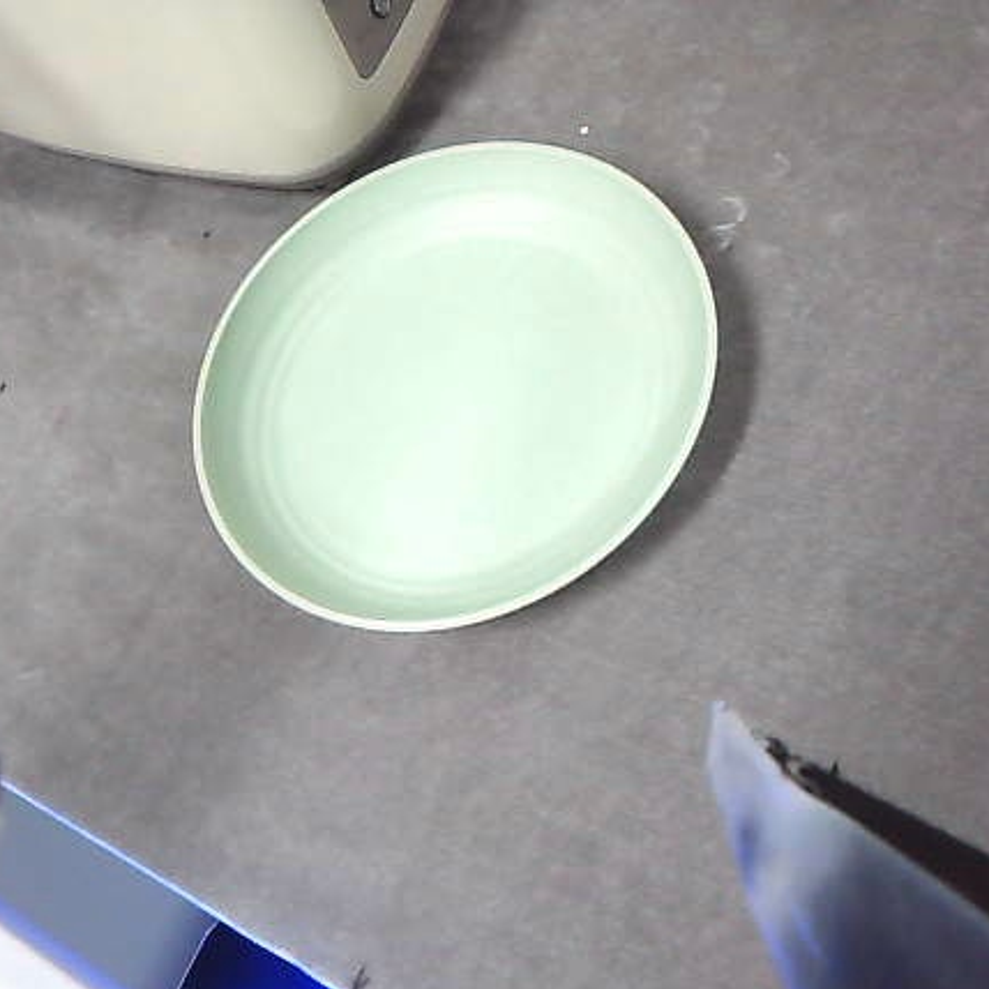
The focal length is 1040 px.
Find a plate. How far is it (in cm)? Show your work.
Pixel: (457, 381)
Edge pixels: (222, 542), (686, 233)
Apparent size = √((686 - 222)² + (542 - 233)²) = 557 px
Physical size ≈ 19.7 cm
Depth = focal length × physical size / apparent size = 1040 × 19.7 / 557 = 36.8 cm
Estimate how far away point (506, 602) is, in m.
0.340
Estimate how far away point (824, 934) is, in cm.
10.9
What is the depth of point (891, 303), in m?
0.351
